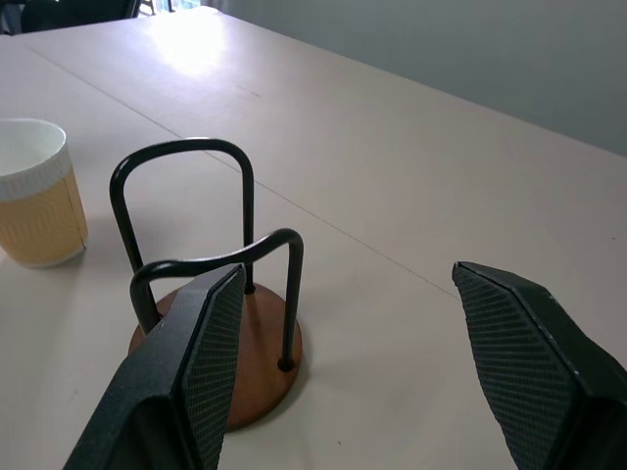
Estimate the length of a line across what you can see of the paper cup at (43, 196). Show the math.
True size ≈ 10.4 cm
Edges: (43, 121), (43, 266)
Size in pixels = 266 − 121 = 145 px
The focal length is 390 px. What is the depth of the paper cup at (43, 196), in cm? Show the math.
Distance = focal length × true size / size in pixels = 390 × 10.4 / 145 = 28.0 cm
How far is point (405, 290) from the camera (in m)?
0.301
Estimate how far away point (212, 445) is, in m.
0.071
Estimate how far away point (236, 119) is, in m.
0.496
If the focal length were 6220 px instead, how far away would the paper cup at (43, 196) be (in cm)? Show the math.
Distance = focal length × true size / size in pixels = 6220 × 10.4 / 145 = 446.1 cm
